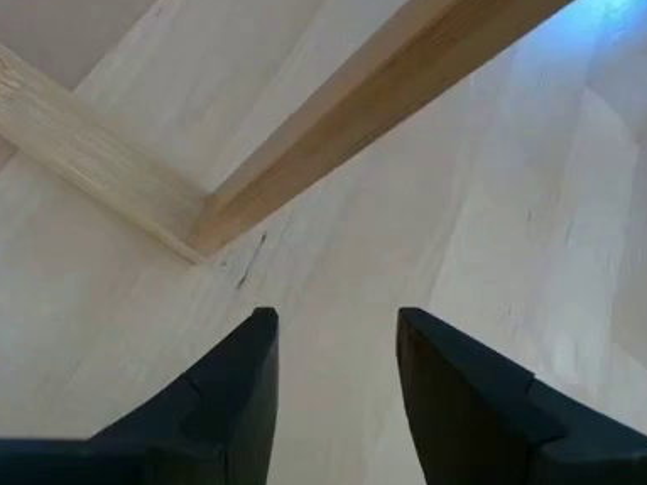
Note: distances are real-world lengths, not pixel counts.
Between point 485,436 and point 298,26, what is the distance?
18.2cm

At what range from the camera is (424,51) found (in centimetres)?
7.2

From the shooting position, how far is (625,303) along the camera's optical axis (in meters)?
0.270

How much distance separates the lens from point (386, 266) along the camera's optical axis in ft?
0.666

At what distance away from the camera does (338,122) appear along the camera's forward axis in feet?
0.293

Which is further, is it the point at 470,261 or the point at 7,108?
the point at 470,261

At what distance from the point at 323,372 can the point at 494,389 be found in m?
0.110

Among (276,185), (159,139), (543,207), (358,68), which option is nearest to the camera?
(358,68)

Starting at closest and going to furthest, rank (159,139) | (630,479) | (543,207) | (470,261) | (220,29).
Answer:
(630,479), (159,139), (220,29), (470,261), (543,207)

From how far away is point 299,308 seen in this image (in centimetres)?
18.0

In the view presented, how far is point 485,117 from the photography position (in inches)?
10.04

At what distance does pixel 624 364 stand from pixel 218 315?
19.4 centimetres

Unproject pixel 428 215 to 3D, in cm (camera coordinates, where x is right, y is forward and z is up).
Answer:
(4.1, 22.0, 1.1)

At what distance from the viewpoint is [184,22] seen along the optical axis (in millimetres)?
186

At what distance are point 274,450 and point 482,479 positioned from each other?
10.3cm

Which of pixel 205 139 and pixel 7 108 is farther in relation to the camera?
pixel 205 139

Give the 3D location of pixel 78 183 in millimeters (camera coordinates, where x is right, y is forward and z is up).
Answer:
(-71, 153, 17)

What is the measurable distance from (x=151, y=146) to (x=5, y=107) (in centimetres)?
4.2

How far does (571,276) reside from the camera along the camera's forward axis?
0.255 m

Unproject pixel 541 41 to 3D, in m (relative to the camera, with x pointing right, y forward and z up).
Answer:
(0.115, 0.296, 0.107)

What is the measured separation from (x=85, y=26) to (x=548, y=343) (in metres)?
0.213

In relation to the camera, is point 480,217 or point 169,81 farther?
point 480,217

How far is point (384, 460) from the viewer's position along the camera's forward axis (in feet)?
0.595
